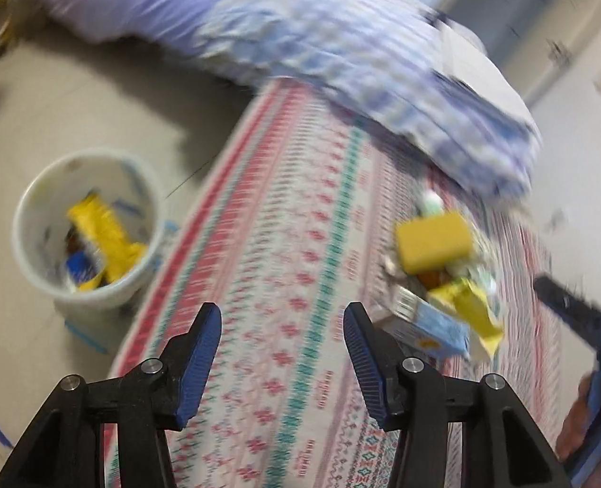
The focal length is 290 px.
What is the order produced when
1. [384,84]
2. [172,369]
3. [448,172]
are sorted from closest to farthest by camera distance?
[172,369] < [384,84] < [448,172]

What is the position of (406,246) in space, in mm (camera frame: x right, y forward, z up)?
(118, 309, -4)

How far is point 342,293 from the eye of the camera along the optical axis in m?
0.300

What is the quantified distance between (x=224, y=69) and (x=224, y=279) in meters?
0.485

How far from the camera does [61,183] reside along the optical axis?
0.260m

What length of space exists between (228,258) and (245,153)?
141 mm

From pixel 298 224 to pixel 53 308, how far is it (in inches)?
19.96

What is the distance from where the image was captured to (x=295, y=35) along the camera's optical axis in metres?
0.397

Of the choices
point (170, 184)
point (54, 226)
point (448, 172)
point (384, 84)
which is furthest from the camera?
point (170, 184)

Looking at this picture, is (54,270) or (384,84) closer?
(54,270)

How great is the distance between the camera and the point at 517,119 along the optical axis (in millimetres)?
362

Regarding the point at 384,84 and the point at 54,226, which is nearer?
the point at 54,226

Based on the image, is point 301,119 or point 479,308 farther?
point 301,119

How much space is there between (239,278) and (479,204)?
0.497 metres

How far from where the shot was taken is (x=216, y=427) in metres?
0.197

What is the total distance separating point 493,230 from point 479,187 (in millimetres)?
101

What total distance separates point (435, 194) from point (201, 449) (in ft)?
1.391

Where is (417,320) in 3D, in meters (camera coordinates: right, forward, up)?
(0.114, 0.261, -0.075)

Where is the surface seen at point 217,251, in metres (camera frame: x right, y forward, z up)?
(-0.079, 0.269, -0.007)

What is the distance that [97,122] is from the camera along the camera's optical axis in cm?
62.0

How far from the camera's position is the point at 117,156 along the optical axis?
27.9 centimetres

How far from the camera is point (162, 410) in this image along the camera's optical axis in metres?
0.060

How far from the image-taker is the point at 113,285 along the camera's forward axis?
0.747 ft
